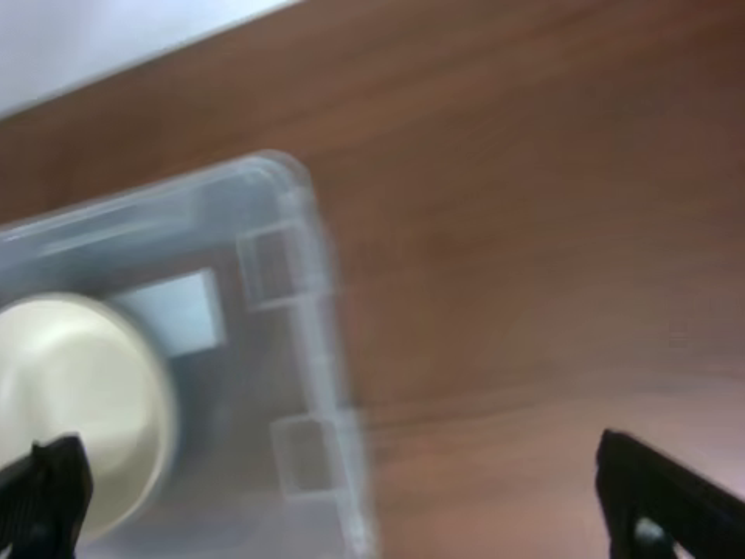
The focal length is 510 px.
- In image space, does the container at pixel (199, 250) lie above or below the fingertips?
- above
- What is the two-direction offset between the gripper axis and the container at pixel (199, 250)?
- left by 13 cm, down by 11 cm
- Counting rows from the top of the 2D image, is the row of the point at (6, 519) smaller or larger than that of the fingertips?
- larger
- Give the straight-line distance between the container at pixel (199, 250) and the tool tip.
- 41 cm
